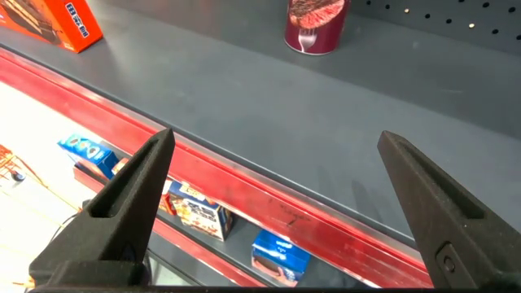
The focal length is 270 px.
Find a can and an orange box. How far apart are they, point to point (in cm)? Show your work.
Can: at (315, 15), depth ~ 28.9 cm
Orange box: at (57, 20), depth ~ 27.6 cm
Difference in the image plane ~ 27.3 cm
Depth difference = 28.9 - 27.6 = 1.3 cm
Total distance = sqrt(difference in the image plane**2 + depth difference**2) = sqrt(27.3**2 + 1.3**2) = 27.3 cm
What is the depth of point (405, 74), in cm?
31.8
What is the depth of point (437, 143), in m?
0.260
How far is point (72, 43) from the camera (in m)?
0.296
